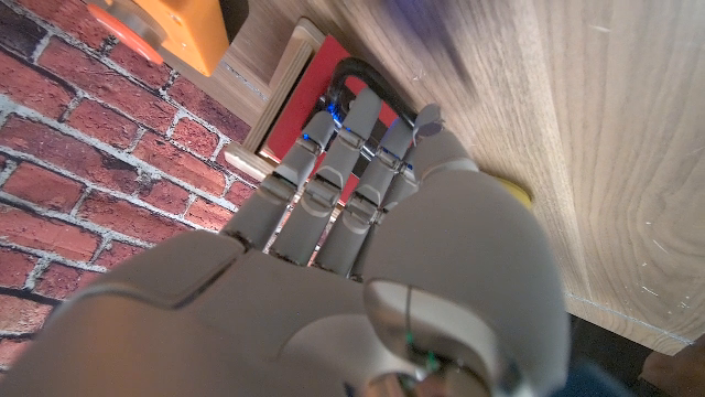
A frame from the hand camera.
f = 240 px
| the spot at pixel [578, 129] depth estimate (centimetres) | 14.7 |
| camera range to the spot at pixel [86, 231] (centimetres) | 48.2 |
| more distant: the spot at pixel [533, 87] or the spot at pixel [283, 231] | spot at pixel [533, 87] |
